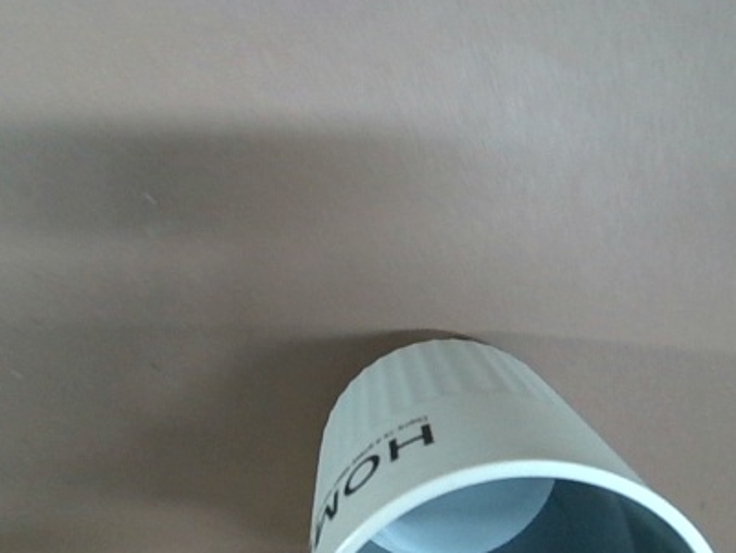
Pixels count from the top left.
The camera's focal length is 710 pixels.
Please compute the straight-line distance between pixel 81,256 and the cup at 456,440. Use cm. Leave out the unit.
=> 13.2
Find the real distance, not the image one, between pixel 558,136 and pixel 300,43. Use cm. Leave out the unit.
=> 7.7
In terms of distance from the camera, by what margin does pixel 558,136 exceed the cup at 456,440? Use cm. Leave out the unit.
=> 6.7
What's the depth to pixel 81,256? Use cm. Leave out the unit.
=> 21.1
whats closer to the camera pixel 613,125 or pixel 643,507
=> pixel 643,507
